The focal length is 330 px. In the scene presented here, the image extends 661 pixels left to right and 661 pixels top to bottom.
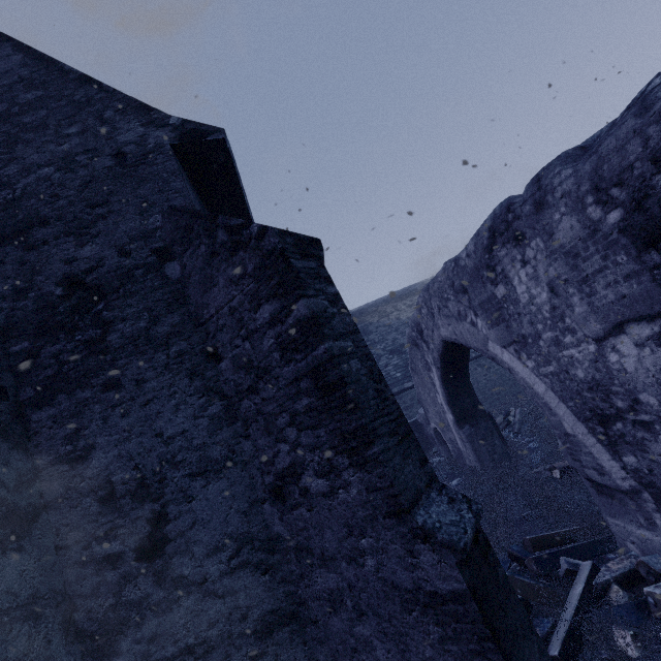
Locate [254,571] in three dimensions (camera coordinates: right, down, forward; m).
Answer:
(-0.71, 2.26, 3.10)

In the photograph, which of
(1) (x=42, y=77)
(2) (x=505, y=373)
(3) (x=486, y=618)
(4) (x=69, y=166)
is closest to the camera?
(3) (x=486, y=618)

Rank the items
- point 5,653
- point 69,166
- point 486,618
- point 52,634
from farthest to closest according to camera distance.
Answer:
point 69,166, point 52,634, point 5,653, point 486,618

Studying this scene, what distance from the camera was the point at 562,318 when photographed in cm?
350

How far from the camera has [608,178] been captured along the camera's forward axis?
8.09 ft

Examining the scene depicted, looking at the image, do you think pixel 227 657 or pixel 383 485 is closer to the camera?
pixel 383 485

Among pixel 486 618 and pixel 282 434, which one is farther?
pixel 282 434

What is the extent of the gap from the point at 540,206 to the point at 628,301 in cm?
116

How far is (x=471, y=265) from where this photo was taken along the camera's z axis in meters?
4.79

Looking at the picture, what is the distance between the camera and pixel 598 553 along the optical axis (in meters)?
4.35

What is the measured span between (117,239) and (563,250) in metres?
4.80

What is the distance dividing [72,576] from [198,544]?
1.18 meters

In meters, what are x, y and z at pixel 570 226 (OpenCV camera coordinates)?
(2.15, -0.93, 2.96)

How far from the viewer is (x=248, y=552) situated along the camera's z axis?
314 cm

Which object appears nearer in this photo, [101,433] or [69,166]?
[101,433]

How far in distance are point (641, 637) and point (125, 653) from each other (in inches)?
188

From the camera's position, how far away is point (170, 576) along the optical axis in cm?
309

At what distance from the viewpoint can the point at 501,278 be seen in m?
4.22

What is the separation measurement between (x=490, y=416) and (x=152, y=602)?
8907mm

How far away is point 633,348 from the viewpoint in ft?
9.43

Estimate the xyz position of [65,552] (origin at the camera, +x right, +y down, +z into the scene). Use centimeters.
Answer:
(-251, 210, 313)

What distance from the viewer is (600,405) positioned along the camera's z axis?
11.6ft

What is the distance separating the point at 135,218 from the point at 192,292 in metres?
1.27
